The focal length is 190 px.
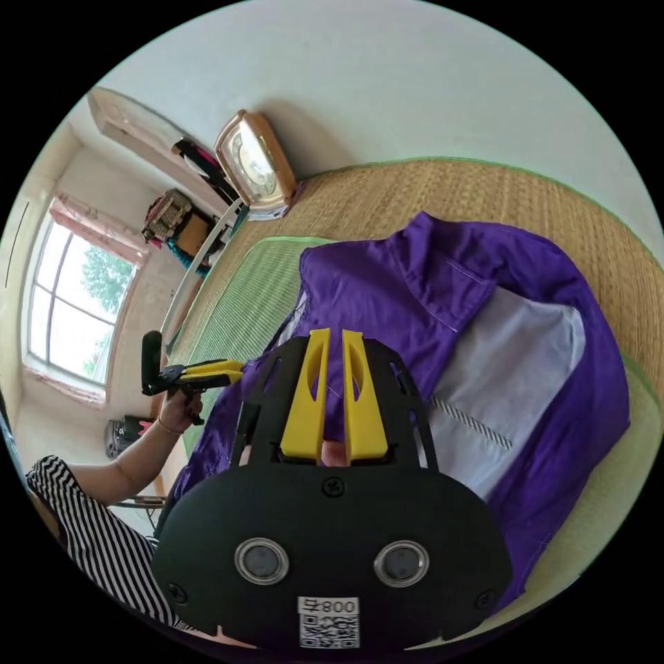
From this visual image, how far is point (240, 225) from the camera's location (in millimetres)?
652

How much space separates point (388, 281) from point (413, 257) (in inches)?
1.66

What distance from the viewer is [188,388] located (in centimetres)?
24.5

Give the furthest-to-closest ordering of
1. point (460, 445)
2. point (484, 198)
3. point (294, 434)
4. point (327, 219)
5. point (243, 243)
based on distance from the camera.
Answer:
point (243, 243)
point (327, 219)
point (484, 198)
point (460, 445)
point (294, 434)

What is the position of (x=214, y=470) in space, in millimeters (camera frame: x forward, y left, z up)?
(281, 236, -261)

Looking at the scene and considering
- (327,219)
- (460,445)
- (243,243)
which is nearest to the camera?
(460,445)

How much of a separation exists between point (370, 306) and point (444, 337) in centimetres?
9.1

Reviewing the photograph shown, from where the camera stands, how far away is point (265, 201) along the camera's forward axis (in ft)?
1.72

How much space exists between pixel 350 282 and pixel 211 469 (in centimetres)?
42.9

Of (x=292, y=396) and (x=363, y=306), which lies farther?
(x=363, y=306)

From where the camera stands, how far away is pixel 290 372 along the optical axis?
0.09m

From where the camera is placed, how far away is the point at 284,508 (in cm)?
3.8

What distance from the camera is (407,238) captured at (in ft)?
0.69

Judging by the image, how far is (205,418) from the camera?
0.38 metres

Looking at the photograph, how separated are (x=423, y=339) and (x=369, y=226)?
209mm

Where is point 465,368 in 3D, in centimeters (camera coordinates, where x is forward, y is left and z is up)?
(15.5, -12.2, -2.9)

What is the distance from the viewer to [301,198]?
0.45 m

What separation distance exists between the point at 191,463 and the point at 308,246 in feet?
1.73

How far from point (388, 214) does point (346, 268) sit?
0.427 ft

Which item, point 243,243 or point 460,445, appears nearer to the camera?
point 460,445

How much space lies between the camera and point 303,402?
7.5 cm

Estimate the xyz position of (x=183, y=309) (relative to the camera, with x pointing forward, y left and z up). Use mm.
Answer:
(1855, 1773, 318)

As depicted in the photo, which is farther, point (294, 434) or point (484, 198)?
point (484, 198)
